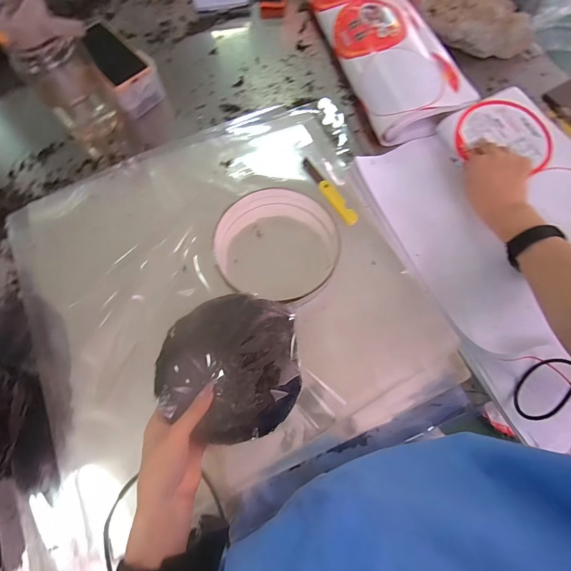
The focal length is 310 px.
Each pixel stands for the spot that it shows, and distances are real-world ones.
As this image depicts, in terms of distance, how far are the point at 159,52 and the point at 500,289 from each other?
0.793 meters

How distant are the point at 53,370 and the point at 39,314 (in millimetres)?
93

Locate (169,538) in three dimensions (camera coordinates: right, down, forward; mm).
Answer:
(-108, 235, 293)

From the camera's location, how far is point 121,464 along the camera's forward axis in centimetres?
41.4

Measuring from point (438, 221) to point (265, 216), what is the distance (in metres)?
0.280

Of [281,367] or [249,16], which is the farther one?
[249,16]

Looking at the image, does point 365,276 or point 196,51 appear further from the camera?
point 196,51

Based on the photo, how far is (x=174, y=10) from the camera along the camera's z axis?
71.3 centimetres

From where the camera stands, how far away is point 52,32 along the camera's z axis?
1.451 ft

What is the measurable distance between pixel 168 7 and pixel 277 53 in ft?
0.963

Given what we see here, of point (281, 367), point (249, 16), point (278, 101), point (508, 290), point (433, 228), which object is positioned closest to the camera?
point (281, 367)

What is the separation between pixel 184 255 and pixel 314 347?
0.806 ft

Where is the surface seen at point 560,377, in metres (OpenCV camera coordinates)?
(0.365, 0.122, 0.418)

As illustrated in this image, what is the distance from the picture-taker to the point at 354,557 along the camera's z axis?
0.204 meters

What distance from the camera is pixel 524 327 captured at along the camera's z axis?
0.438 m

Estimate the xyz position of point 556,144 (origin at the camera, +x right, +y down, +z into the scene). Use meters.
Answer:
(0.471, -0.245, 0.546)

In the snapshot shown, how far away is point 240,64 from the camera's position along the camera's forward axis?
650mm

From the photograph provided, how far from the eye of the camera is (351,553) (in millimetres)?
207

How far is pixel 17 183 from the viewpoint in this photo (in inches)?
22.07

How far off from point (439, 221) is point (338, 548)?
1.512ft

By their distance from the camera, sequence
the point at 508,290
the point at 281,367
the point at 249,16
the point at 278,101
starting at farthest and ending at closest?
the point at 249,16
the point at 278,101
the point at 508,290
the point at 281,367

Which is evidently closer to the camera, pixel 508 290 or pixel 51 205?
pixel 508 290

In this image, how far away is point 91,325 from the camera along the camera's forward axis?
45.8 cm
